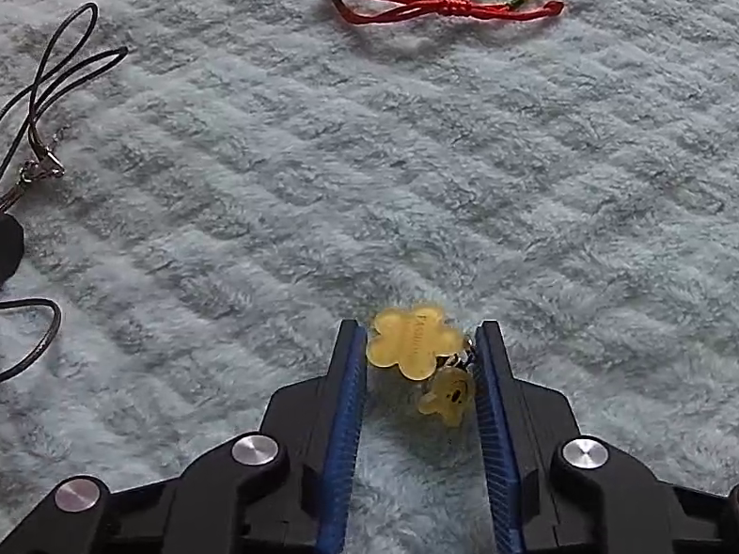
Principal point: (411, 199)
**pos of the yellow flower charm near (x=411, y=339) relative to cam, x forward, y right, z down, in mm**
(120, -1, 27)

